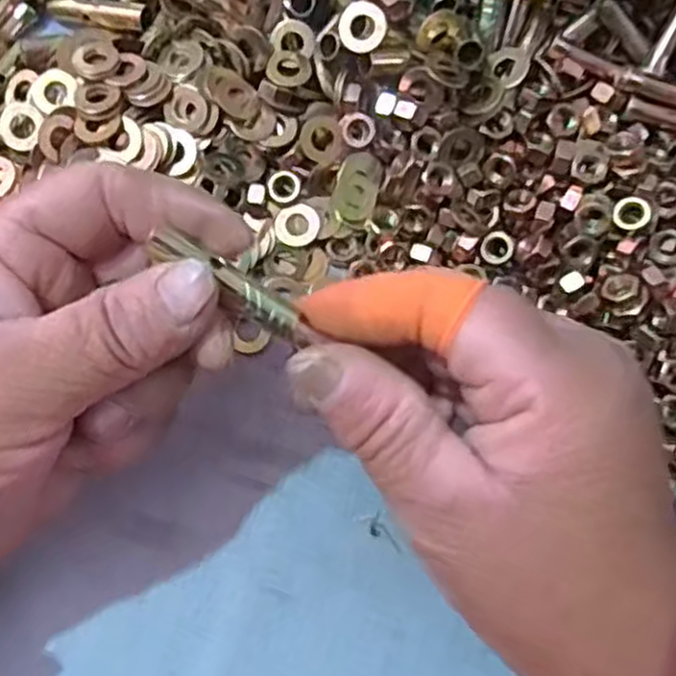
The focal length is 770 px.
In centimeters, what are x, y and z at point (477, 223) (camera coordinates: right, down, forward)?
(5.1, -4.2, 28.5)

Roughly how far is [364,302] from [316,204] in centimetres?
9.6

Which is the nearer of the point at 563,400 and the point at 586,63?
the point at 563,400

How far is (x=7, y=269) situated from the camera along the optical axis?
0.183m

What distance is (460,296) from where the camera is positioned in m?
0.187

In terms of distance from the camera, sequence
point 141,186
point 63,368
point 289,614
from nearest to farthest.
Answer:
point 63,368
point 141,186
point 289,614

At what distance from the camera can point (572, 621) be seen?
179 mm

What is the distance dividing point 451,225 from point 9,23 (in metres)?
0.184

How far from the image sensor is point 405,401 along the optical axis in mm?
189

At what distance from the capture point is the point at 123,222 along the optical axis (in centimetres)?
19.7

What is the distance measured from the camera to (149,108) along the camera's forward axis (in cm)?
26.4

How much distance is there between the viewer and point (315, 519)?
26.2cm

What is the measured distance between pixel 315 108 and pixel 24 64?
0.111 metres

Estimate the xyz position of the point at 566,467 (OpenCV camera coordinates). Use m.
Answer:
(0.050, 0.028, 0.175)

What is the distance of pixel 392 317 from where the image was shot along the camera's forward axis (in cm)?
19.4

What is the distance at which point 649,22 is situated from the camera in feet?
0.920

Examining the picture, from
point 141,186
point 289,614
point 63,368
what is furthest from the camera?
point 289,614

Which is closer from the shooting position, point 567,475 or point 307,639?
point 567,475

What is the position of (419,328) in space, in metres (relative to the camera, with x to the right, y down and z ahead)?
(0.020, -0.002, 0.192)

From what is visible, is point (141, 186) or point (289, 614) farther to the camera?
point (289, 614)

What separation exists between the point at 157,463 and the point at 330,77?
149 millimetres

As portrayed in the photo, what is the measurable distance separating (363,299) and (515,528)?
6.5cm

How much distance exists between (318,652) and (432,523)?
99mm
